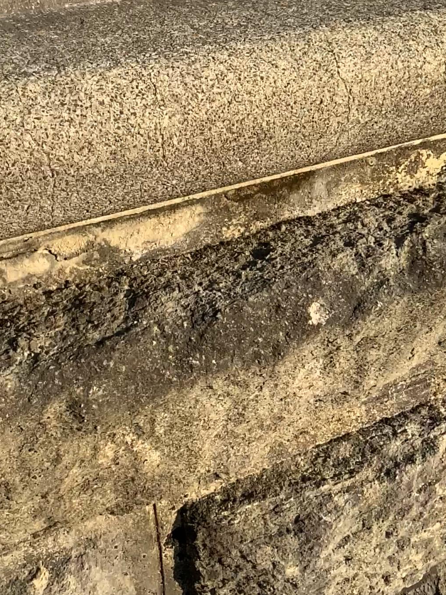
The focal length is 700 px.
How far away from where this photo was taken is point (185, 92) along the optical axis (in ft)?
2.10

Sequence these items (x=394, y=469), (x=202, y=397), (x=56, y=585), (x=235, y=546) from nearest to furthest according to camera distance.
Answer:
(x=202, y=397), (x=56, y=585), (x=235, y=546), (x=394, y=469)

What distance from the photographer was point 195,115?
65 cm

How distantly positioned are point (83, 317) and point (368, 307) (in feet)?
1.10

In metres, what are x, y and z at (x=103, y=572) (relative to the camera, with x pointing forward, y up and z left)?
(1.01, -0.39, 0.17)

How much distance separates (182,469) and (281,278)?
0.28 meters

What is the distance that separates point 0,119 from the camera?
0.58 metres

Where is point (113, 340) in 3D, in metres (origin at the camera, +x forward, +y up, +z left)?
(0.73, -0.04, 0.11)

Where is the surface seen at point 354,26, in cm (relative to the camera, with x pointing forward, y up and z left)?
(74, 28, -14)

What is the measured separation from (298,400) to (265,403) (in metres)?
0.06

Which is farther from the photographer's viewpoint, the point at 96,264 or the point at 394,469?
the point at 394,469

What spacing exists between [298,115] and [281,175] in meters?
0.18

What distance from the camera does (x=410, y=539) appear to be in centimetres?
124

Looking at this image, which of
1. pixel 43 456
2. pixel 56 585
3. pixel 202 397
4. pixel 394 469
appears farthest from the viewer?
pixel 394 469

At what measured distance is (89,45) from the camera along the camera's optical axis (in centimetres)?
67

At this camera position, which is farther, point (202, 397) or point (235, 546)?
point (235, 546)

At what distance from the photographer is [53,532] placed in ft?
3.10

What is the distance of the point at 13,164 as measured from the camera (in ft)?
1.92

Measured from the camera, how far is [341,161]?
3.04ft

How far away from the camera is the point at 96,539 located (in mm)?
1012

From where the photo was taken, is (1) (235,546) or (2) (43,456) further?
(1) (235,546)

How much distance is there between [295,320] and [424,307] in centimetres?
22

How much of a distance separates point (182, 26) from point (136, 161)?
18 cm
